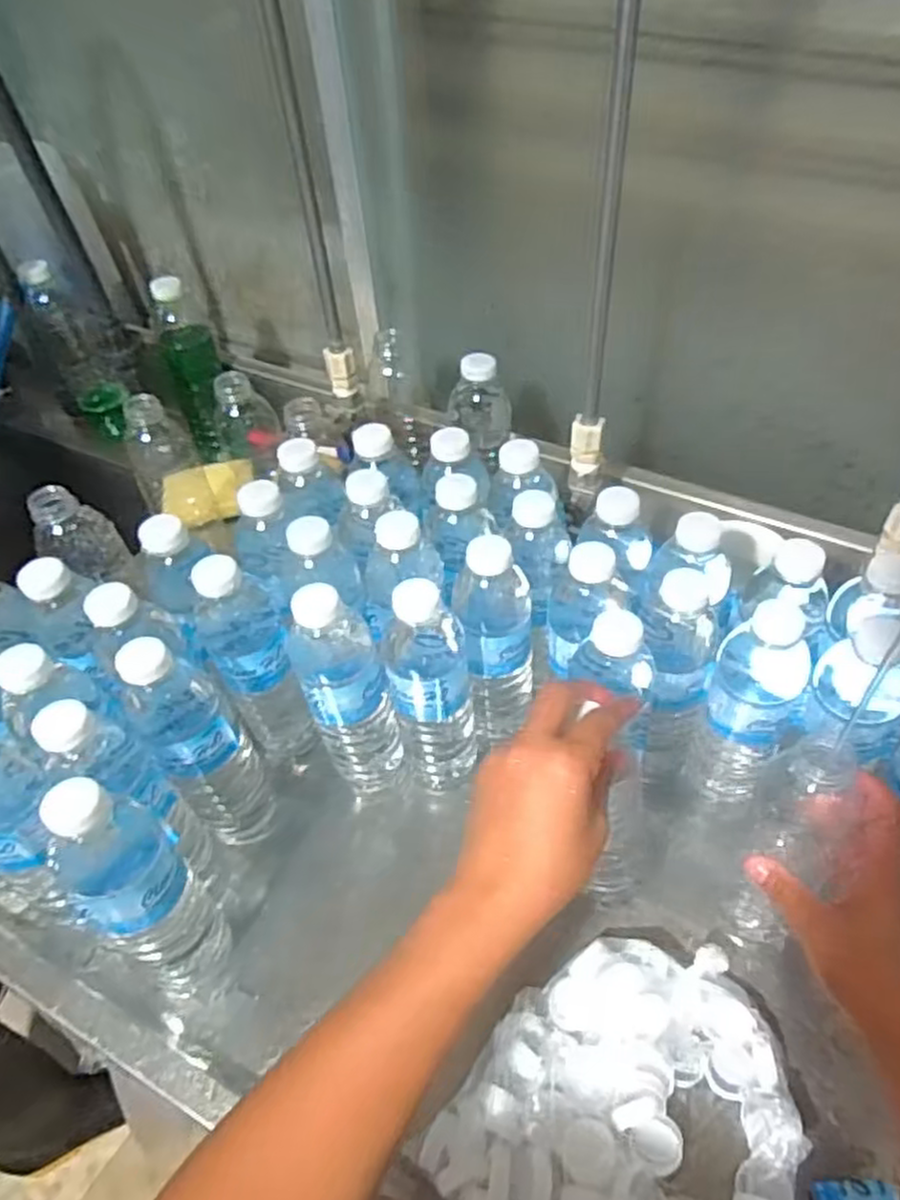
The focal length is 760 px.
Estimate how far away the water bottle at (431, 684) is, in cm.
56.5
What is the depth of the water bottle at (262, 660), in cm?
59.3
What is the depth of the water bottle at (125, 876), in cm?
48.0
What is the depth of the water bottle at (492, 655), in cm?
58.1
